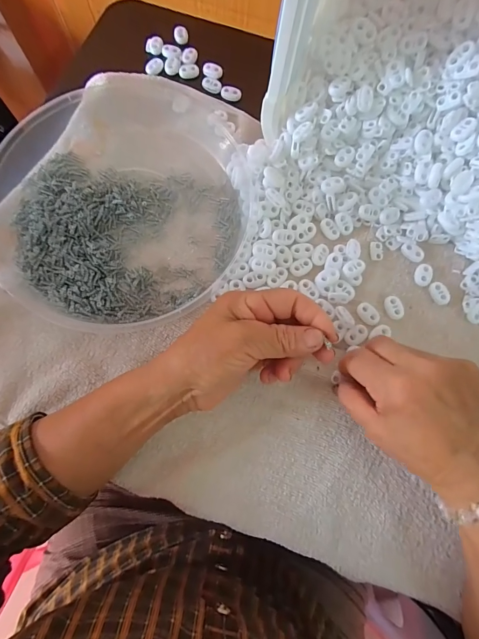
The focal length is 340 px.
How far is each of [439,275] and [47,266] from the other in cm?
36.1

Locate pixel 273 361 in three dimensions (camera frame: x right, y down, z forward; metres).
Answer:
(0.025, 0.031, 0.252)

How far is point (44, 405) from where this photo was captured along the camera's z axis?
282 millimetres

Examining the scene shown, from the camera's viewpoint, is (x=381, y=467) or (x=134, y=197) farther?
(x=134, y=197)

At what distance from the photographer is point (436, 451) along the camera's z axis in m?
0.208

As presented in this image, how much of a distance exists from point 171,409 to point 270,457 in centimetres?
9.8

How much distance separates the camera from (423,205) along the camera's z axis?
1.063 ft

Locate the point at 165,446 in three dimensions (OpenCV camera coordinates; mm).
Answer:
(-60, 103, 277)

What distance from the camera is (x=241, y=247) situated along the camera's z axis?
321 millimetres

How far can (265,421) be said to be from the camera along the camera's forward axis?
287 millimetres

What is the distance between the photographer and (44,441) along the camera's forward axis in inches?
8.86

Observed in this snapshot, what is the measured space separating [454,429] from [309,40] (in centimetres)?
33.2

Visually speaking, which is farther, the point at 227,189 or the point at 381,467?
the point at 227,189

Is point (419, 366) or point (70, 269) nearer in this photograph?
point (419, 366)

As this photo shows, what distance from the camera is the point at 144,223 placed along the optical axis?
1.073 ft

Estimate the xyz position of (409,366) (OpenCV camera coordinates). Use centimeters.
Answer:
(11.3, 3.1, 22.6)

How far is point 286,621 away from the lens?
30.2cm

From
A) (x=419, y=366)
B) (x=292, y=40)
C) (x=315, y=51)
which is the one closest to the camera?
(x=419, y=366)

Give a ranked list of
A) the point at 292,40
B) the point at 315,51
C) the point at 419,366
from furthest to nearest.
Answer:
the point at 315,51
the point at 292,40
the point at 419,366

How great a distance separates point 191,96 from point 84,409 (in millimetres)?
336

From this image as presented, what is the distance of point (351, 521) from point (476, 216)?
0.940ft

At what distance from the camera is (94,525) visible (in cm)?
41.0

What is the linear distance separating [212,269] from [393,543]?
0.269m
